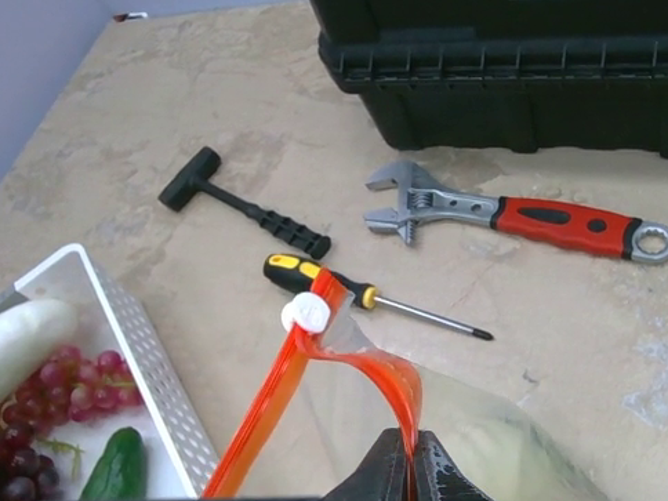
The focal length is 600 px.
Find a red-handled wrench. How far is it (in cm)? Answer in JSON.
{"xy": [581, 228], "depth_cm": 43.9}
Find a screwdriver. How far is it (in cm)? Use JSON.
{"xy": [289, 269], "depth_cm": 48.2}
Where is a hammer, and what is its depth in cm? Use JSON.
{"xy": [191, 180], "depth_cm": 59.0}
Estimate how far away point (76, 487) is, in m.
0.467
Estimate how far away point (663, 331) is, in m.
0.399
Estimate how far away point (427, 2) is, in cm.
39.6
